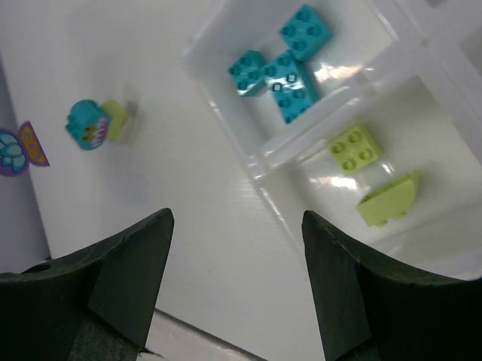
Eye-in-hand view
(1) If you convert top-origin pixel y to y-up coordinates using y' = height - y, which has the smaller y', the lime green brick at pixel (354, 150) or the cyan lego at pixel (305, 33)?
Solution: the lime green brick
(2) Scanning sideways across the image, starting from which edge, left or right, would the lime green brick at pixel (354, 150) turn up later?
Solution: left
